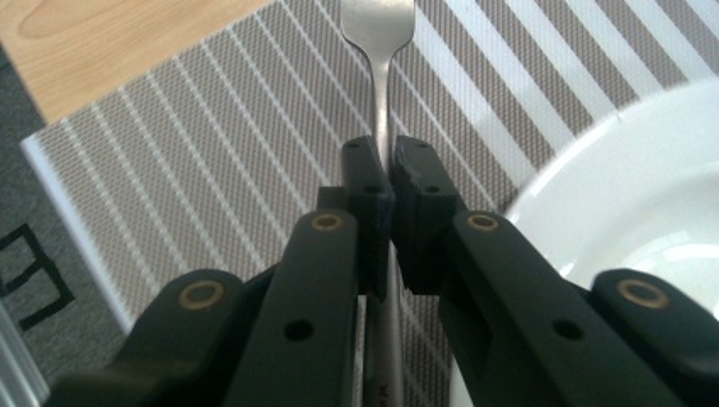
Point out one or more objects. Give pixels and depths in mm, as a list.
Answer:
- white plate [645,194]: 117 mm
- metal fork [379,38]: 127 mm
- striped placemat [211,153]: 139 mm

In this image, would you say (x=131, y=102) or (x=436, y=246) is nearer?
(x=436, y=246)

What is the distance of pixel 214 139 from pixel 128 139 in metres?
0.033

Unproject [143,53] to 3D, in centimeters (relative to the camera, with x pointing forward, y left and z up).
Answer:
(14.5, 8.5, 5.9)

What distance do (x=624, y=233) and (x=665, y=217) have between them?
0.017m

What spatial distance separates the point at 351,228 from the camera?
0.257 ft

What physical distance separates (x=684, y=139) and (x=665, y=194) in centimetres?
1.8

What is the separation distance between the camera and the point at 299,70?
0.146 metres

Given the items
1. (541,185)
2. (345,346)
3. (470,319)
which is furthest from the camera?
(541,185)

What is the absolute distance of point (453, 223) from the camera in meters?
0.080

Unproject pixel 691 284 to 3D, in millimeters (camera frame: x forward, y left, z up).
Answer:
(136, -125, -30)

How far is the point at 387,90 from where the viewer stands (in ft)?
0.404

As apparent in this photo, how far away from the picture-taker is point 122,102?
0.141m

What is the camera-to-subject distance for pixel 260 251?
0.441 feet

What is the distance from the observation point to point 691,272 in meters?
0.137

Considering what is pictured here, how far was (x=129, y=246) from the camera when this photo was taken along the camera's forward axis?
0.435ft

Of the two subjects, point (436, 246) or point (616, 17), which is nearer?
point (436, 246)

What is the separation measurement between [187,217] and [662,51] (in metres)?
0.204
